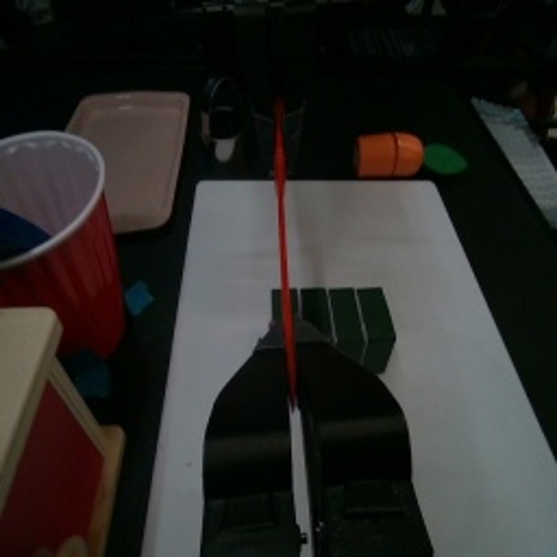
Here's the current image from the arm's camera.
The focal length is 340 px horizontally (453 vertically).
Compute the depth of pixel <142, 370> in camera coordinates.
23.6 centimetres
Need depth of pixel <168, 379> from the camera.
23.2 centimetres
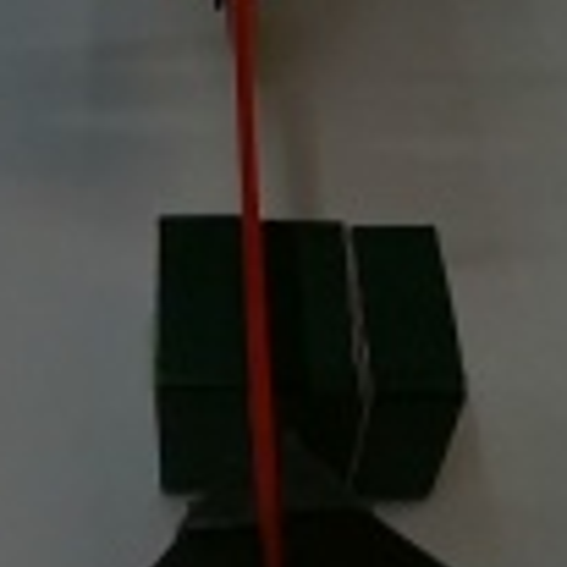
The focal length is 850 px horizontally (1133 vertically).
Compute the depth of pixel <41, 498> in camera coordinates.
17.5 centimetres
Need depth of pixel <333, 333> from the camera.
16.4 centimetres
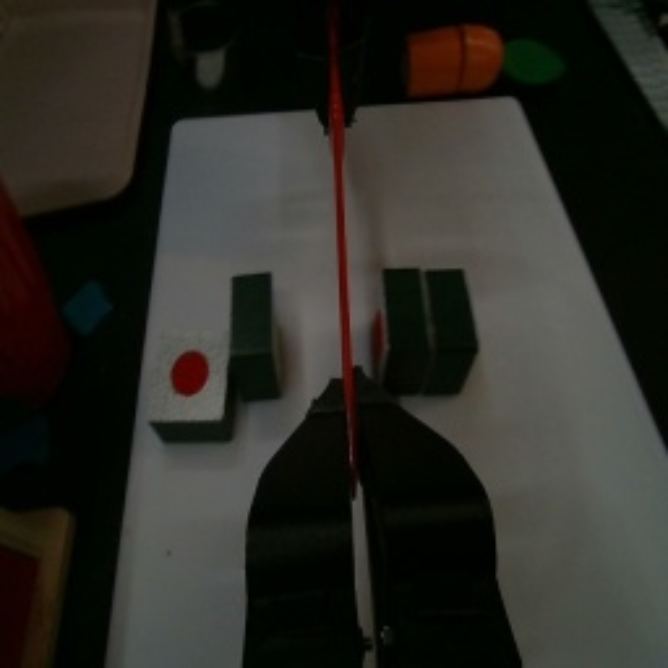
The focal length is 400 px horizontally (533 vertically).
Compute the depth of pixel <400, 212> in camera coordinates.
25.0 centimetres
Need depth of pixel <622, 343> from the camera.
21.5 centimetres
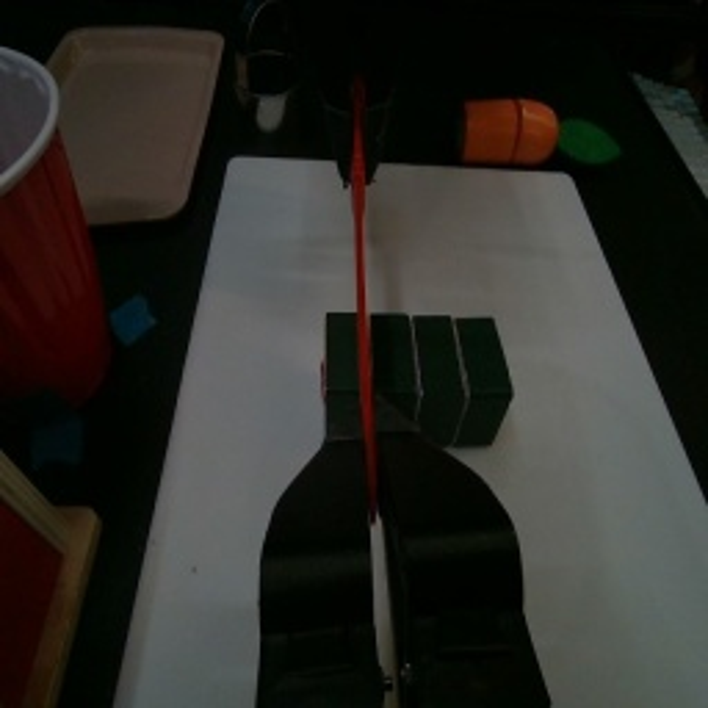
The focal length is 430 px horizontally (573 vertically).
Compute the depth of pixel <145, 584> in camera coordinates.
16.9 centimetres
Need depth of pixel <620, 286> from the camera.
26.5 centimetres
